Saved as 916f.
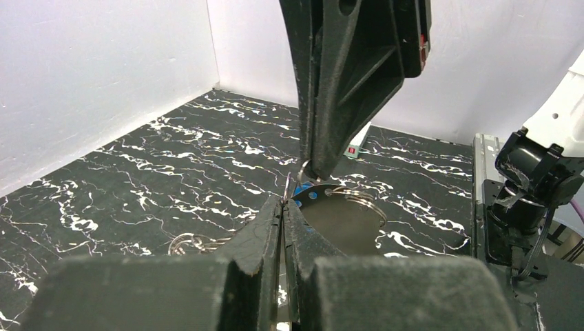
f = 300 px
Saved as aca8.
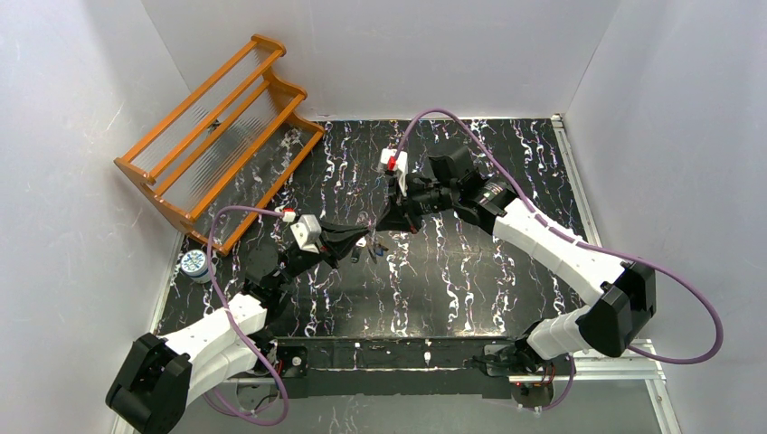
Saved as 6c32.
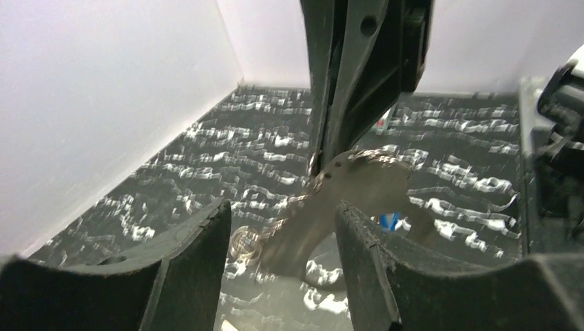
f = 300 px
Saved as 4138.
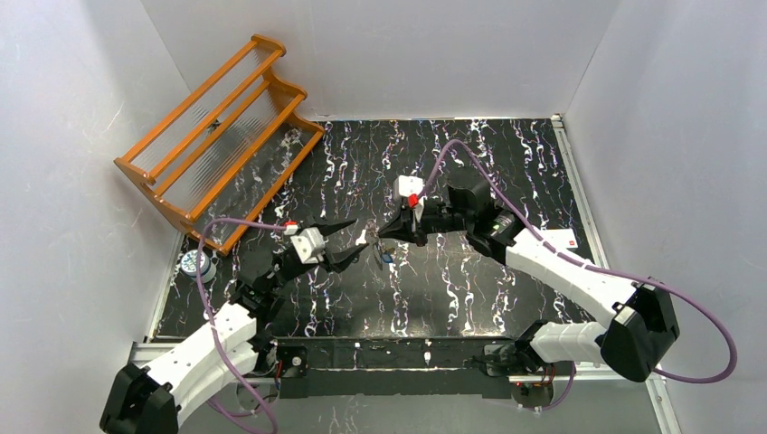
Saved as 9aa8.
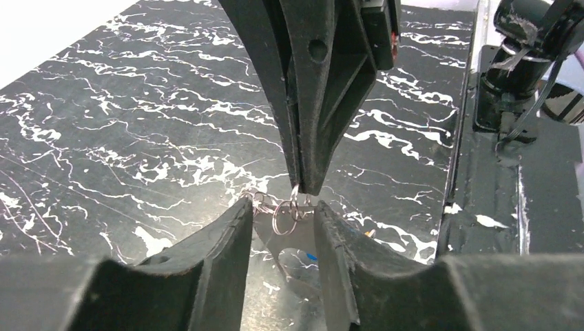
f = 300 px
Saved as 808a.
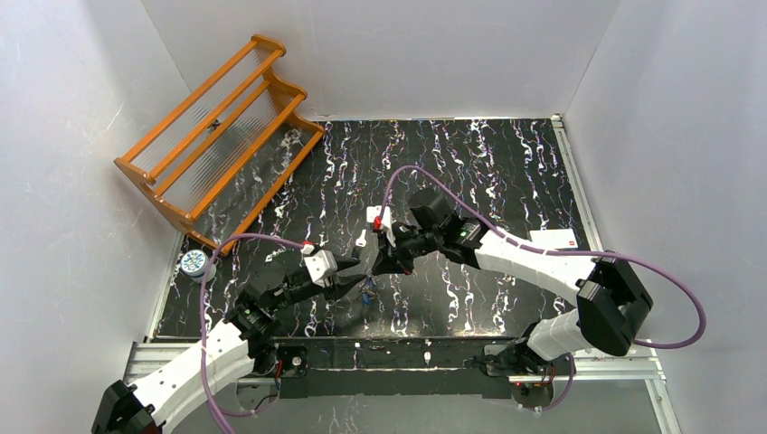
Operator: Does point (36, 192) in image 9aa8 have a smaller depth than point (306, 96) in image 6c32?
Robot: yep
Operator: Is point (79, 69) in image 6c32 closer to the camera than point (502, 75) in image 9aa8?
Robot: nope
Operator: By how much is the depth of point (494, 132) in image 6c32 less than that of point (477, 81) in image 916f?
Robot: 0.108 m
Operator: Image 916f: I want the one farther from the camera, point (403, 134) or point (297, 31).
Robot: point (403, 134)
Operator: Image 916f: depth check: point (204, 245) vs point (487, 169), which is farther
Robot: point (487, 169)
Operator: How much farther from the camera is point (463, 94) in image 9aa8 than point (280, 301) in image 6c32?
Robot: 0.061 m
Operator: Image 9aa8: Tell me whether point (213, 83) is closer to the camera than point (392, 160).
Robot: nope
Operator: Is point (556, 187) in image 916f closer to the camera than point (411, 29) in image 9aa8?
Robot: yep
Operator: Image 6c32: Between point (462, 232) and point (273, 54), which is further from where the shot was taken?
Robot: point (273, 54)
